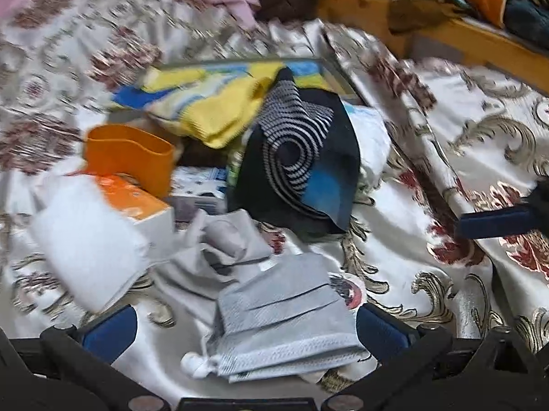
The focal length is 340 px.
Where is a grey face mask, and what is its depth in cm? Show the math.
Location: (282, 323)
Endpoints: (254, 277), (279, 376)
Apparent span = sqrt((279 - 254)**2 + (376 - 277)**2) = 102 px
Physical span ~ 5.8 cm
Depth = focal length * physical span / apparent span = 340 * 5.8 / 102 = 19.3 cm
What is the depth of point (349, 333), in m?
0.185
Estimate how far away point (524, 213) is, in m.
0.151
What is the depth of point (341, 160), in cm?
25.6
